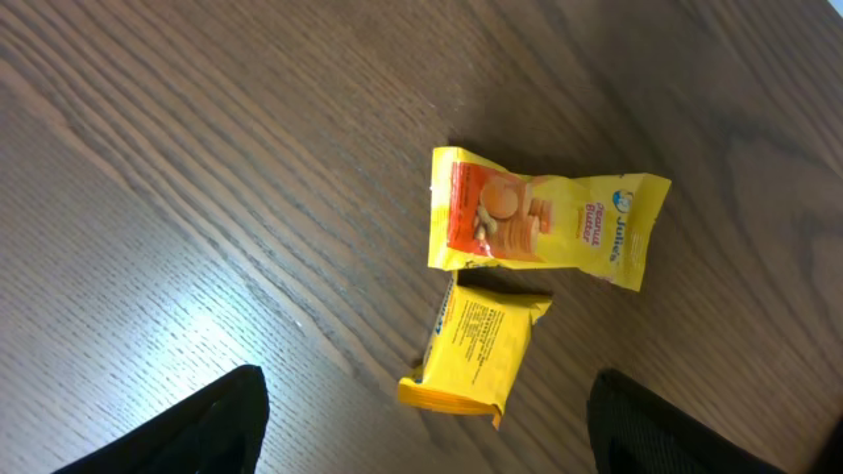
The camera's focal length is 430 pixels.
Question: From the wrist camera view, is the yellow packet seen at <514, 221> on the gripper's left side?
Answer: no

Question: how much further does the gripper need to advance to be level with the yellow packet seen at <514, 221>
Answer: roughly 130 mm

